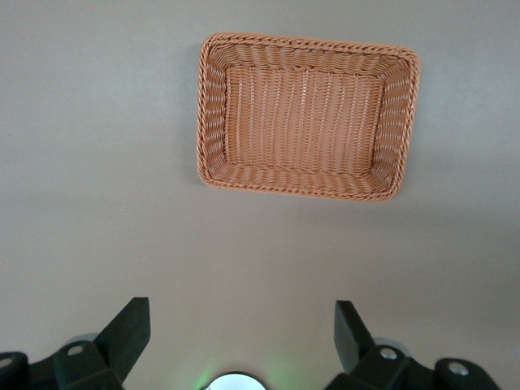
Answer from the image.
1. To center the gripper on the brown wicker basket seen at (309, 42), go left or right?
right
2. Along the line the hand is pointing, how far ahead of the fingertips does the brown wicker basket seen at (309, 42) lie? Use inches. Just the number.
13.4
